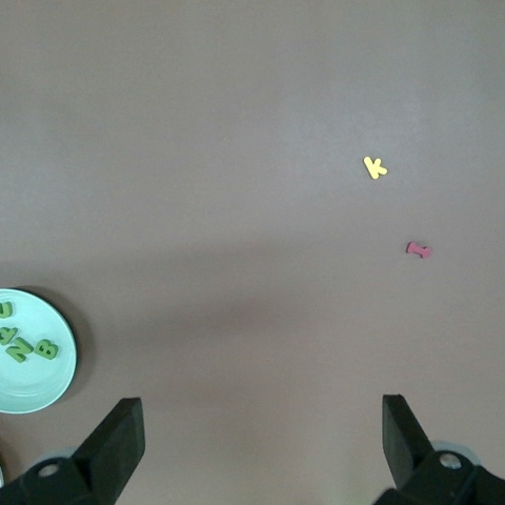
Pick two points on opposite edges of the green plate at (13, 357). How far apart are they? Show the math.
Physical size ≈ 19.4 cm
Edge pixels: (14, 289), (14, 412)
Size in the image = 412 - 289 = 123 px
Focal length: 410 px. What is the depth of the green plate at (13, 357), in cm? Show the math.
Depth = focal length * physical size / size in the image = 410 * 19.4 / 123 = 64.7 cm
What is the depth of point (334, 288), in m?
0.613
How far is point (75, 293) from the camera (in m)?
0.619
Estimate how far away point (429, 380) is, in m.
0.635
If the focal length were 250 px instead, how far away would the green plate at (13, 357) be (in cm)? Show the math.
Depth = focal length * physical size / size in the image = 250 * 19.4 / 123 = 39.4 cm
